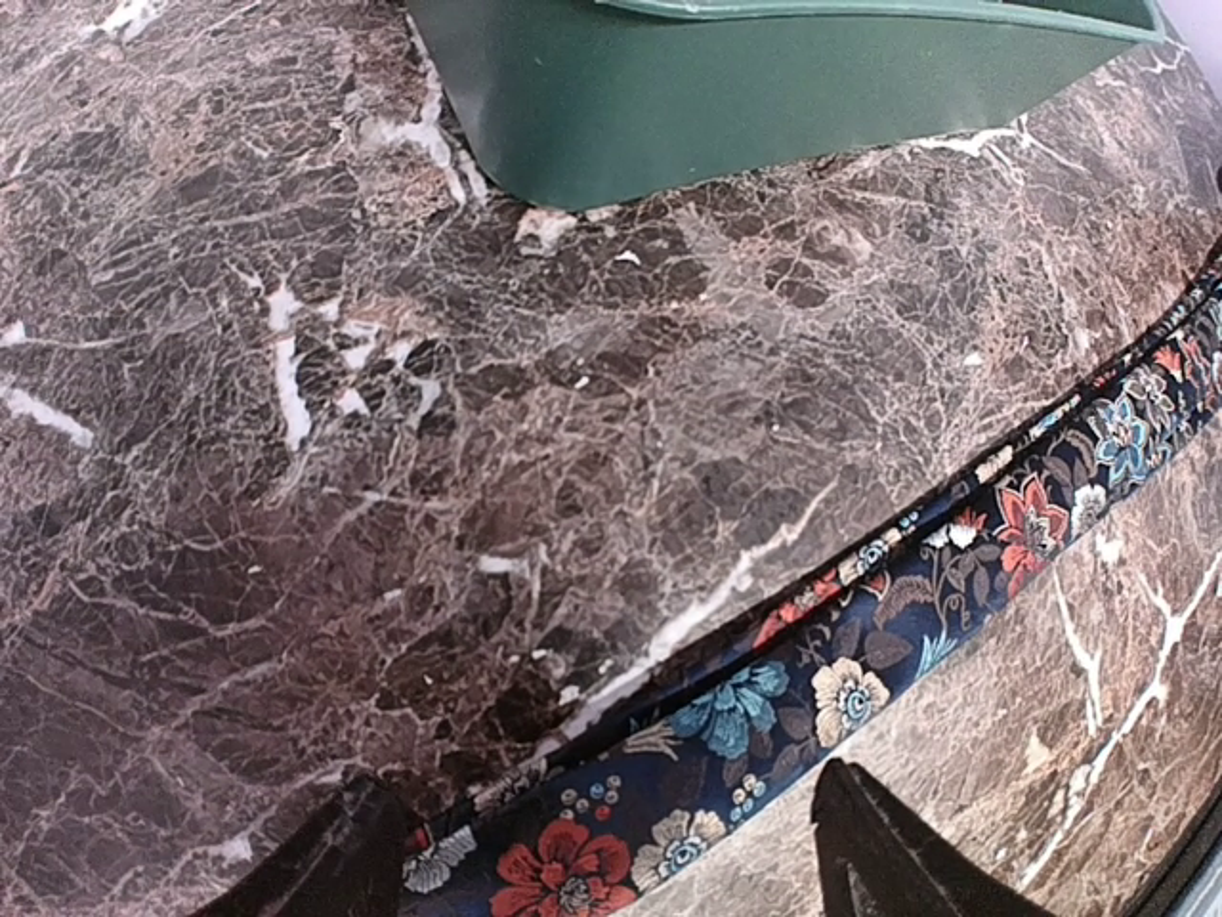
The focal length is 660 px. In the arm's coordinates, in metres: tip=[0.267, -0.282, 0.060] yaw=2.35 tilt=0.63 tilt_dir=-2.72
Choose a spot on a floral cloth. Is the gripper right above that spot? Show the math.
Floral cloth: at (592, 826)
Spot straight below the gripper: (556, 736)
Offset right in the image ≈ 0.004 m
Offset up in the image ≈ -0.016 m
Image right, in the arm's axes = (cos(yaw), sin(yaw)) = (cos(2.35), sin(2.35)) = (-0.703, 0.711)
Image up, in the arm's axes = (-sin(yaw), cos(yaw)) = (-0.711, -0.703)
Move = offset right * image right + offset up * image up = 0.004 * (-0.703, 0.711) + (-0.016) * (-0.711, -0.703) = (0.009, 0.014) m
Goal = tip + move = (0.267, -0.282) + (0.009, 0.014) = (0.276, -0.268) m
Length of the move = sqrt(0.009^2 + 0.014^2) = 0.017 m
Lined up (within 0.02 m)? 0.017 < 0.02, so yes
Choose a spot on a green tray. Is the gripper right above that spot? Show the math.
Green tray: at (592, 104)
Spot straight below the gripper: (556, 736)
Offset right in the image ≈ -0.002 m
Offset up in the image ≈ 0.117 m
Image right, in the arm's axes = (cos(yaw), sin(yaw)) = (cos(2.35), sin(2.35)) = (-0.703, 0.711)
Image up, in the arm's axes = (-sin(yaw), cos(yaw)) = (-0.711, -0.703)
Move = offset right * image right + offset up * image up = -0.002 * (-0.703, 0.711) + 0.117 * (-0.711, -0.703) = (-0.082, -0.084) m
Goal = tip + move = (0.267, -0.282) + (-0.082, -0.084) = (0.185, -0.366) m
Length of the move = sqrt((-0.082)^2 + (-0.084)^2) = 0.117 m
Lined up (within 0.02 m)? 0.117 >= 0.02, so no
